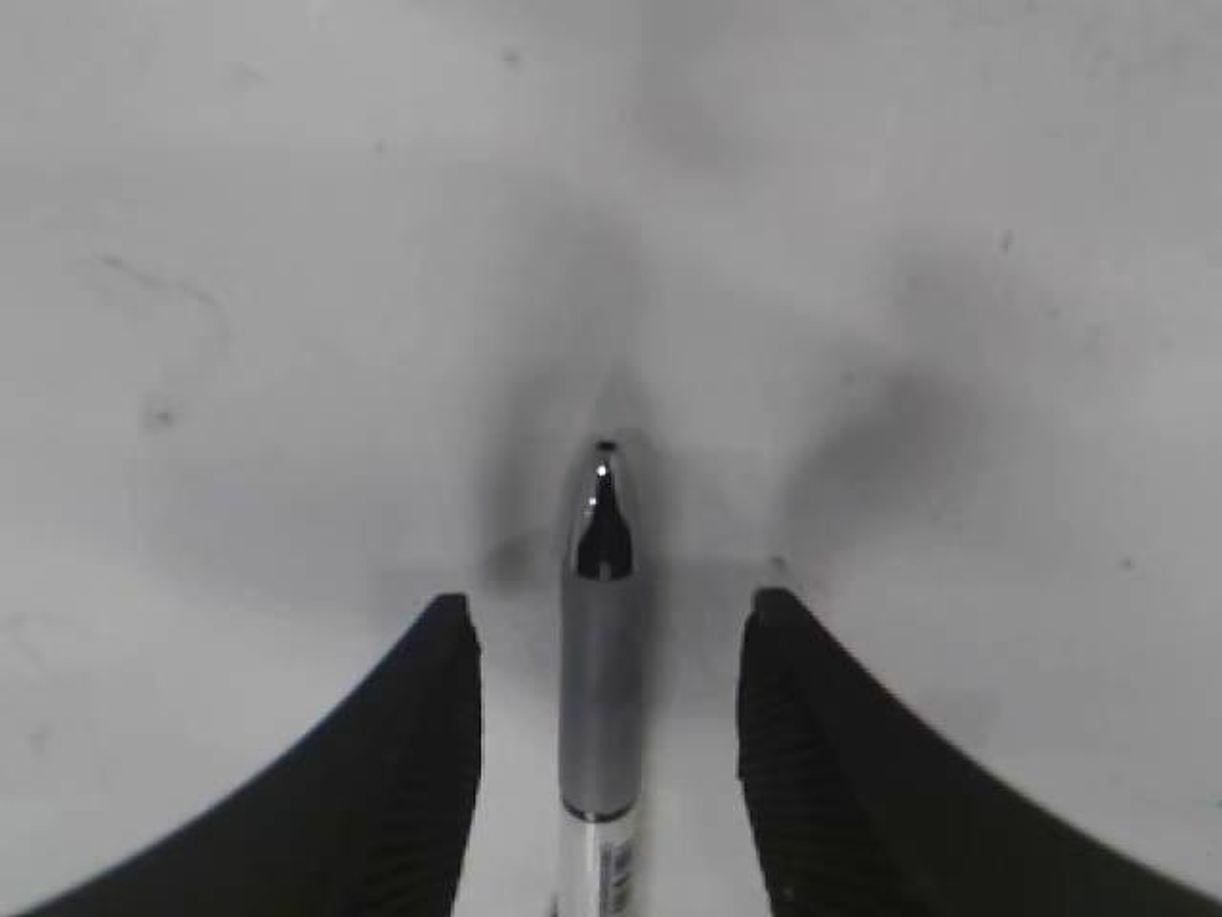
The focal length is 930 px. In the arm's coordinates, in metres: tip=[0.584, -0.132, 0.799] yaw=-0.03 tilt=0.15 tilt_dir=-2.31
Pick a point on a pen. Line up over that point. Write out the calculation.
Pen: at (602, 652)
Spot straight below the gripper: (605, 619)
Error right in the picture ≈ -0.001 m
Error up in the picture ≈ -0.003 m
Picture right, in the arm's axes = (cos(yaw), sin(yaw)) = (cos(-0.03), sin(-0.03)) = (1.000, -0.030)
Picture up, in the arm's axes = (-sin(yaw), cos(yaw)) = (0.030, 1.000)
Move = error right × picture right + error up × picture up = -0.001 × (1.000, -0.030) + (-0.003) × (0.030, 1.000) = (-0.001, -0.003) m
Target = tip + move = (0.584, -0.132) + (-0.001, -0.003) = (0.583, -0.135) m
Distance to move = √((-0.001)² + (-0.003)²) = 0.003 m
Lined up to begin with (within 0.02 m)? 0.003 < 0.02, so yes
